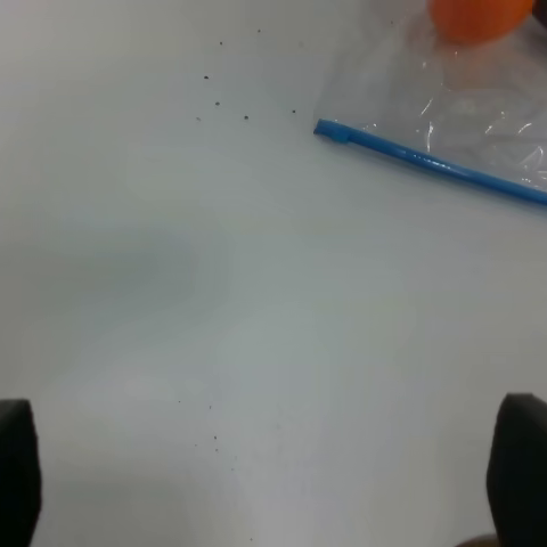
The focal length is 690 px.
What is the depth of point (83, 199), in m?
0.465
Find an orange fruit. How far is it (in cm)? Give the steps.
Location: (464, 22)
Edges: (433, 22), (522, 22)
Size in pixels = 522 − 433 = 89 px
Physical size ≈ 6.6 cm
Distance from the camera = focal length × physical size / size in pixels = 690 × 6.6 / 89 = 51.2 cm
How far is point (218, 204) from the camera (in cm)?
46.3
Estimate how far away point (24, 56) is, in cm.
53.1
